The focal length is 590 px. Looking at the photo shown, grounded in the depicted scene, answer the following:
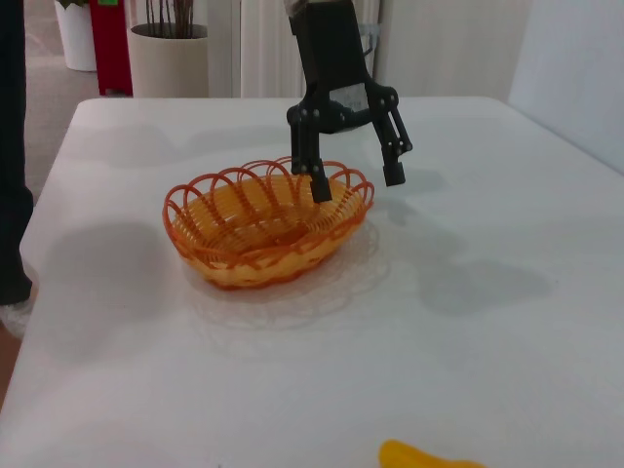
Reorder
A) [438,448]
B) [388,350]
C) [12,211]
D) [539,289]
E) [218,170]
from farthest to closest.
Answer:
[12,211] → [218,170] → [539,289] → [388,350] → [438,448]

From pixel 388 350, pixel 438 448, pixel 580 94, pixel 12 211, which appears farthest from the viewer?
pixel 12 211

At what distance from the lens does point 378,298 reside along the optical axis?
0.423m

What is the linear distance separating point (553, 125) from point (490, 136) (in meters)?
0.096

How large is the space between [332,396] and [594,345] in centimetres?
18.2

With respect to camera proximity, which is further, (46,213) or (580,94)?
(580,94)

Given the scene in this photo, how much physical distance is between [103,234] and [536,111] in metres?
0.599

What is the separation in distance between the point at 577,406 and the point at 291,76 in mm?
1589

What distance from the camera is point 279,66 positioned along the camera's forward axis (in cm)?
178.2

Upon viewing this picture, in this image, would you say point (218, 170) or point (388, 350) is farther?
point (218, 170)

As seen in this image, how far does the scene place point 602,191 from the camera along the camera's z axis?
2.011 ft

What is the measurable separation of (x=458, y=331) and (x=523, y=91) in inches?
21.98

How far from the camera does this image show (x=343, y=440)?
0.310m

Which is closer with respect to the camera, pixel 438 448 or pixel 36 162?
pixel 438 448

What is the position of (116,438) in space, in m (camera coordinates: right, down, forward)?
(-0.103, 0.103, 0.303)

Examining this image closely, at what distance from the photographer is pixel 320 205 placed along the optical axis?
1.640ft

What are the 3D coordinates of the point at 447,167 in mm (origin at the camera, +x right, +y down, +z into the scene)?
(141, -75, 649)

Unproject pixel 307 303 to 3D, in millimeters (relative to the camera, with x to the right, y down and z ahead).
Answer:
(-8, 48, 413)

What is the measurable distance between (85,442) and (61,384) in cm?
4.8

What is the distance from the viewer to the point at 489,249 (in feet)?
1.623

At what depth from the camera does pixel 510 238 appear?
51.4 cm

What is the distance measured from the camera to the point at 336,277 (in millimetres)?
444

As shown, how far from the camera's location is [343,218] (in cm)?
47.8
